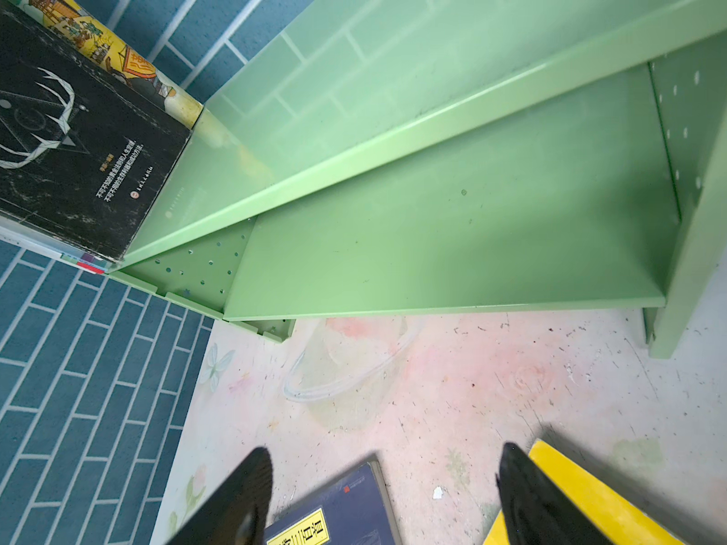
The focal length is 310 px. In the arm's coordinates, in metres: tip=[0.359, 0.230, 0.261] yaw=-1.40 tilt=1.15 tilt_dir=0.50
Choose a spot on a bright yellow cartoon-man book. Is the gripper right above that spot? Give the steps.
Bright yellow cartoon-man book: at (597, 495)
Spot straight below the gripper: (547, 481)
Gap right in the image ≈ 0.037 m
Gap up in the image ≈ -0.009 m
Image right, in the arm's axes = (cos(yaw), sin(yaw)) = (cos(-1.40), sin(-1.40)) = (0.170, -0.985)
Image up, in the arm's axes = (-sin(yaw), cos(yaw)) = (0.985, 0.170)
Move = gap right * image right + gap up * image up = 0.037 * (0.170, -0.985) + (-0.009) * (0.985, 0.170) = (-0.003, -0.038) m
Goal = tip + move = (0.359, 0.230) + (-0.003, -0.038) = (0.356, 0.192) m
Length of the move = sqrt((-0.003)^2 + (-0.038)^2) = 0.038 m
Lined up (within 0.02 m)? 0.038 >= 0.02, so no
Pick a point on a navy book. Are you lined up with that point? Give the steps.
Navy book: at (342, 513)
Spot straight below the gripper: (547, 481)
Gap right in the image ≈ -0.216 m
Gap up in the image ≈ -0.025 m
Image right, in the arm's axes = (cos(yaw), sin(yaw)) = (cos(-1.40), sin(-1.40)) = (0.170, -0.985)
Image up, in the arm's axes = (-sin(yaw), cos(yaw)) = (0.985, 0.170)
Move = gap right * image right + gap up * image up = -0.216 * (0.170, -0.985) + (-0.025) * (0.985, 0.170) = (-0.061, 0.209) m
Goal = tip + move = (0.359, 0.230) + (-0.061, 0.209) = (0.298, 0.439) m
Length of the move = sqrt((-0.061)^2 + 0.209^2) = 0.218 m
Lined up (within 0.02 m)? 0.218 >= 0.02, so no
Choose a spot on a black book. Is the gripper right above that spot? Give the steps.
Black book: at (44, 131)
Spot straight below the gripper: (547, 481)
Gap right in the image ≈ -0.252 m
Gap up in the image ≈ 0.234 m
Image right, in the arm's axes = (cos(yaw), sin(yaw)) = (cos(-1.40), sin(-1.40)) = (0.170, -0.985)
Image up, in the arm's axes = (-sin(yaw), cos(yaw)) = (0.985, 0.170)
Move = gap right * image right + gap up * image up = -0.252 * (0.170, -0.985) + 0.234 * (0.985, 0.170) = (0.188, 0.288) m
Goal = tip + move = (0.359, 0.230) + (0.188, 0.288) = (0.547, 0.518) m
Length of the move = sqrt(0.188^2 + 0.288^2) = 0.344 m
Lined up (within 0.02 m)? 0.344 >= 0.02, so no
